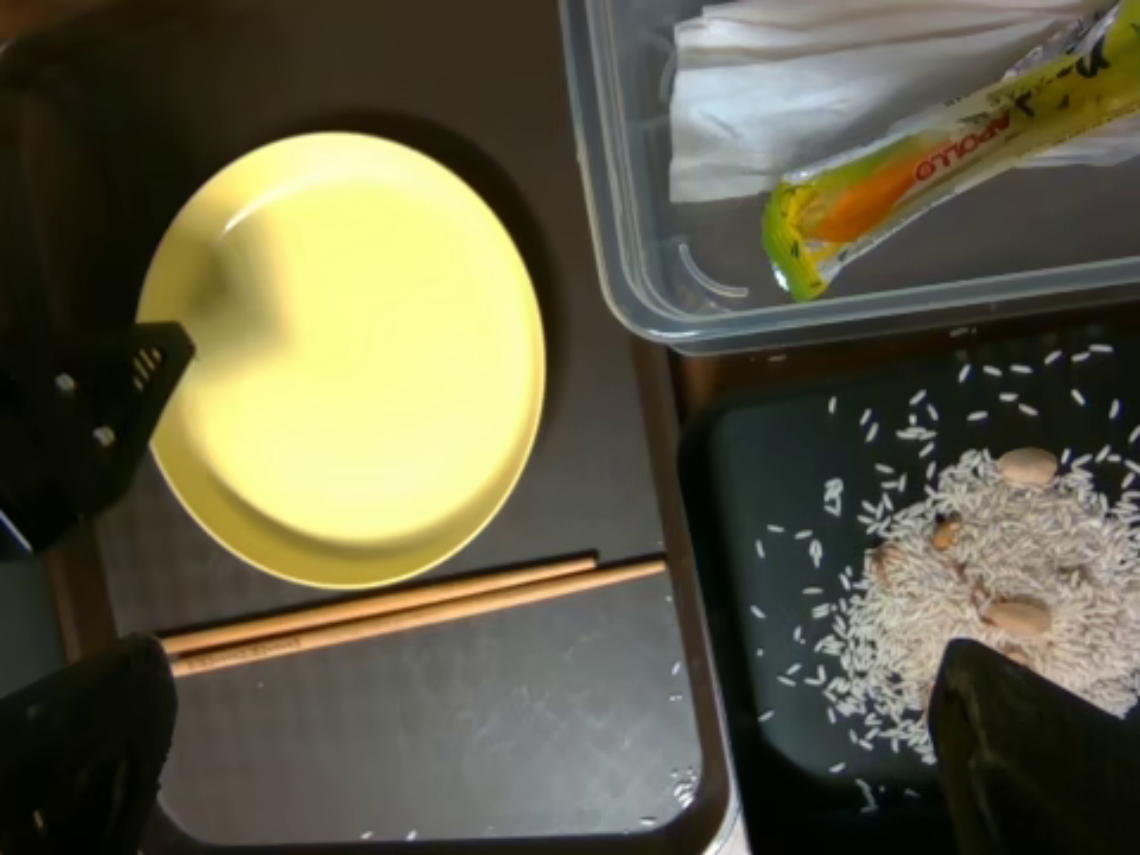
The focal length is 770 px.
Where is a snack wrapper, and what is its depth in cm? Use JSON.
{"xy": [1131, 60], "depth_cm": 22.7}
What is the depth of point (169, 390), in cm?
28.6
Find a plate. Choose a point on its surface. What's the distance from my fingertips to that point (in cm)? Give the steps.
Where the fingertips would meet: at (539, 707), depth ≈ 9.5 cm
Plate: at (340, 281), depth ≈ 32.6 cm
Forward = object depth - fingertip depth = 32.6 - 9.5 = 23.1 cm
Right of the fingertips ≈ -8.5 cm
Down from the fingertips ≈ -9.5 cm
Total distance = sqrt(forward^2 + right^2 + down^2) = sqrt(23.1^2 + (-8.5)^2 + (-9.5)^2) = 26.4 cm
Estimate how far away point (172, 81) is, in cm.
33.8
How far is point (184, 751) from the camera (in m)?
0.37
